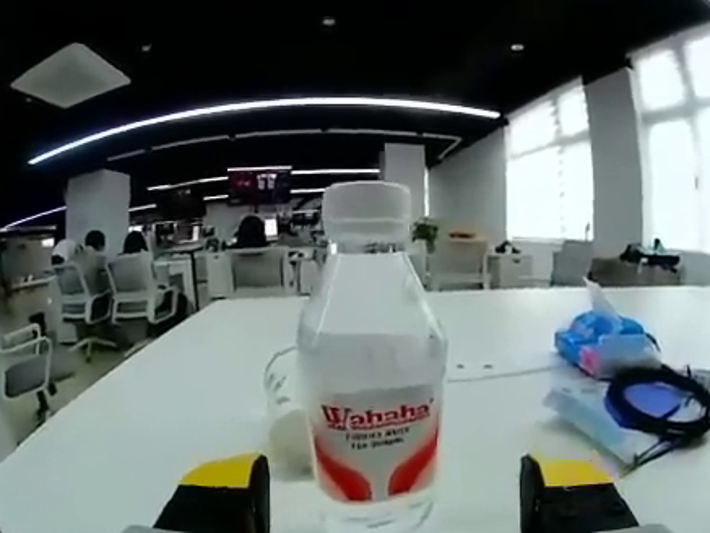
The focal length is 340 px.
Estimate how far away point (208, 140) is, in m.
4.342
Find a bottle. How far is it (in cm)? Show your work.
Location: (371, 342)
Endpoints: (303, 378), (442, 378)
Size in the image = 442 - 303 = 139 px
Real size ≈ 4.8 cm
Depth = focal length · real size / size in the image = 340 · 4.8 / 139 = 11.7 cm
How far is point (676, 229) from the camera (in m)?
2.038
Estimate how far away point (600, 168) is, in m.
2.865
